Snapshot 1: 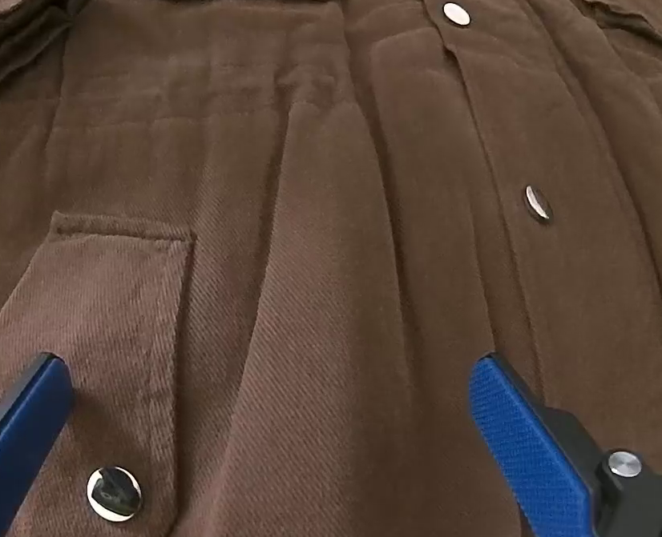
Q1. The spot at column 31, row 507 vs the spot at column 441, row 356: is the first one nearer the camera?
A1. yep

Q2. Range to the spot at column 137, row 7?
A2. It's roughly 19.1 cm from the lens.

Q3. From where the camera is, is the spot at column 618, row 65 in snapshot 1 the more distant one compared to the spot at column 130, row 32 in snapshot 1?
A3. yep

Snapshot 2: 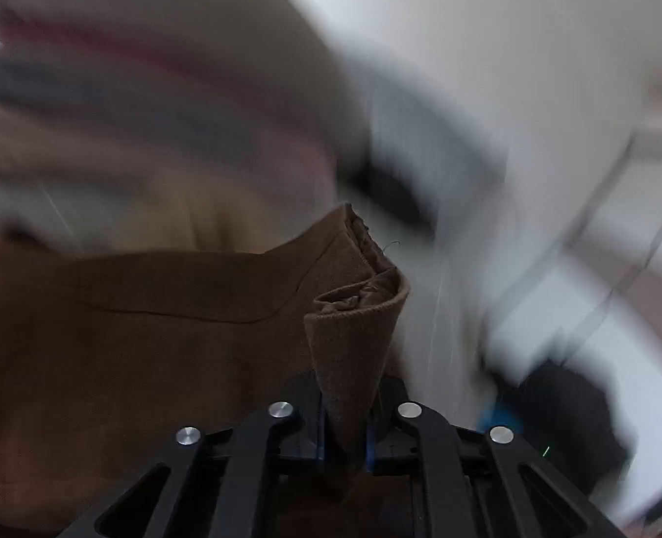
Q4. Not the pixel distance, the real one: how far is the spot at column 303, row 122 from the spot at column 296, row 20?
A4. It comes to 20.9 cm.

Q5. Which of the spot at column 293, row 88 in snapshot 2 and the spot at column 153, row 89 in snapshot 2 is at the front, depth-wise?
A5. Pretty sure it's the spot at column 153, row 89 in snapshot 2.

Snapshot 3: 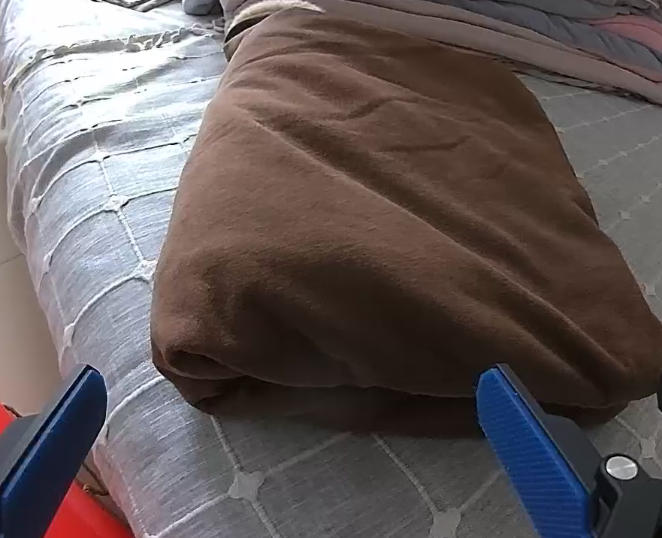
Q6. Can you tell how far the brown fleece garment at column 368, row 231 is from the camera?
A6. Roughly 18.5 cm from the viewpoint.

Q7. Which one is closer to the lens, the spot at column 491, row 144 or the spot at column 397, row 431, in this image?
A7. Going with the spot at column 397, row 431.

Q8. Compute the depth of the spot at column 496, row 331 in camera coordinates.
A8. I'd estimate 17.5 cm.

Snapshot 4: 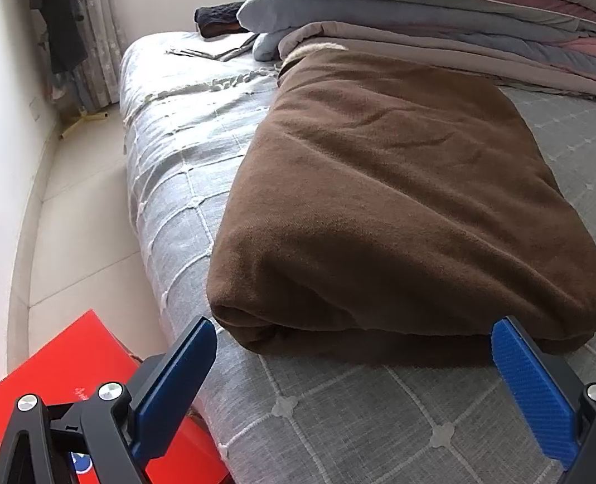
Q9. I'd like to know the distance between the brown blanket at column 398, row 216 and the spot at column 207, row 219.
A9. Roughly 18.5 cm.

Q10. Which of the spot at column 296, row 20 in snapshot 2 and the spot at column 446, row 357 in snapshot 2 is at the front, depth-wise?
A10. The nearer one is the spot at column 296, row 20 in snapshot 2.

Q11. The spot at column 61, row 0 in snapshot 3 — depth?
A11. Maybe 65.2 cm.

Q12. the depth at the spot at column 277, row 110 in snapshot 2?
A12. I'd estimate 46.1 cm.

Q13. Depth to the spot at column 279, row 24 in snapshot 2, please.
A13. Roughly 32.0 cm from the viewpoint.

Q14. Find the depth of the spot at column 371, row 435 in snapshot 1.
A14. About 12.4 cm from the camera.

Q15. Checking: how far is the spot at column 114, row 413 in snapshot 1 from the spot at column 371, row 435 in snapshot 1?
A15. Roughly 6.6 cm in a straight line.

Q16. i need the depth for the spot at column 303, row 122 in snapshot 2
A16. About 51.7 cm.

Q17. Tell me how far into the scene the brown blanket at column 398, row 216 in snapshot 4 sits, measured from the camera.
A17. Estimated at 17.2 cm.

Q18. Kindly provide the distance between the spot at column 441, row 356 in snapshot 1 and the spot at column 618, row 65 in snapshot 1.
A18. Roughly 19.3 cm in a straight line.

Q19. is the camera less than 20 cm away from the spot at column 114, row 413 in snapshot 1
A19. yep

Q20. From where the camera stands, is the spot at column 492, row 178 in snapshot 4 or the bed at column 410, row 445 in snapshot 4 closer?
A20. The bed at column 410, row 445 in snapshot 4, by the look of it.

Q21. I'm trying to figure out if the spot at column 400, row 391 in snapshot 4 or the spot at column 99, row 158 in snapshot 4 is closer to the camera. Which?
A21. I'd say the spot at column 400, row 391 in snapshot 4.

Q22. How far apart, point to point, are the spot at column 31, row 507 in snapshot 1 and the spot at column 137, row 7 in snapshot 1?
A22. Approximately 20.4 cm.

